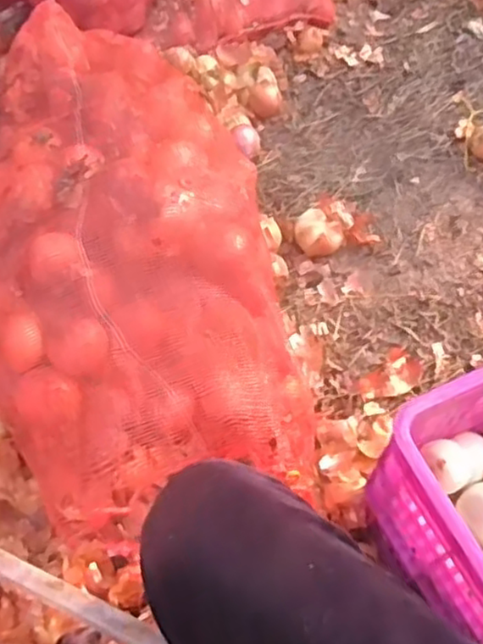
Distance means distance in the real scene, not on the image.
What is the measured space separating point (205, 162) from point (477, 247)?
0.477 metres

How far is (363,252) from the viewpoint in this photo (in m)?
1.128

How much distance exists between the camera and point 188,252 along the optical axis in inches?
34.95

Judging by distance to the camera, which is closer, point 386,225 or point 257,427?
point 257,427

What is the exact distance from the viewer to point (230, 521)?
447 mm

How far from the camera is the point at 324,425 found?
3.065 ft

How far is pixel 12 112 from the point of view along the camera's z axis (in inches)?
41.08

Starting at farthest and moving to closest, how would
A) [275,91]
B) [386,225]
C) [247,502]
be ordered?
[275,91] → [386,225] → [247,502]

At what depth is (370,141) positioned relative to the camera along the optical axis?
1277mm

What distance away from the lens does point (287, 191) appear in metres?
1.212

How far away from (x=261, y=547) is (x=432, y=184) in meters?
0.930

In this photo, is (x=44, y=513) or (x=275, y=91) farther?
(x=275, y=91)

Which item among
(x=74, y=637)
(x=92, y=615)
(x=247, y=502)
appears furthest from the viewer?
(x=74, y=637)

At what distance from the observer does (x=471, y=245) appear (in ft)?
3.651

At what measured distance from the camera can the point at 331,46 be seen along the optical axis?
1426 millimetres

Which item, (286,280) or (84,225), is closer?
(84,225)

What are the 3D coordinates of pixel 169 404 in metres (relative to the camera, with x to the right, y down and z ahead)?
(-0.084, 0.097, 0.791)

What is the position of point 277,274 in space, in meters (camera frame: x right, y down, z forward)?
(0.056, -0.074, 1.060)

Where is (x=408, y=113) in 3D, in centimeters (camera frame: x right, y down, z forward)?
(31.8, -39.6, 131.1)

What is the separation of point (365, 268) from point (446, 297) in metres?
0.136

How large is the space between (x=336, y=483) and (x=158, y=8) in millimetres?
967

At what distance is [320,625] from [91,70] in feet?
2.927

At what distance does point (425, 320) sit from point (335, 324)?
138 millimetres
